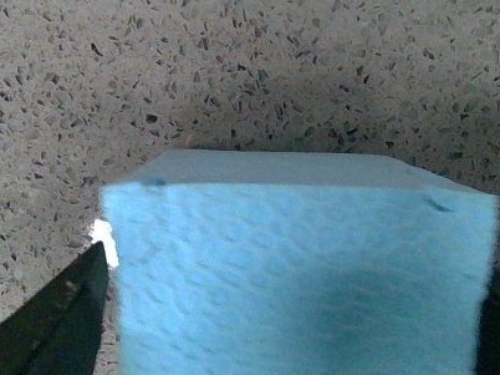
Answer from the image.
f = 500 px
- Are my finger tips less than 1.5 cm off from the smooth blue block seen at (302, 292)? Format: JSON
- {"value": false}
